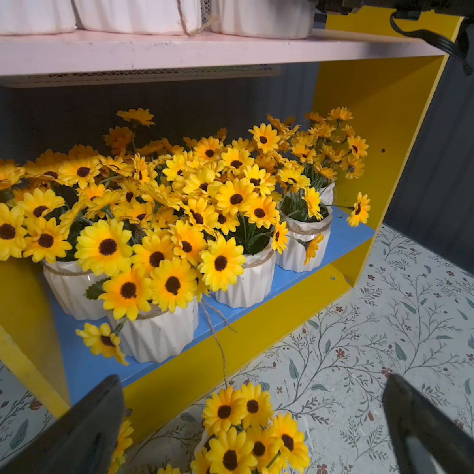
Fill the blank with right or left so the sentence is correct for the camera view: 'The gripper is not to the ___ of the sunflower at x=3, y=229.'
left
I want to add a text label beside the sunflower on its side facing the gripper. Should it go to the left or right of the sunflower?
right
Which half of the photo would a careless crop have to discard to lose the part of the white ribbed pot at x=68, y=280, right or left?
left
Pushed sideways the long way to the frame's border, which border does the white ribbed pot at x=68, y=280 hit, right or left?
right
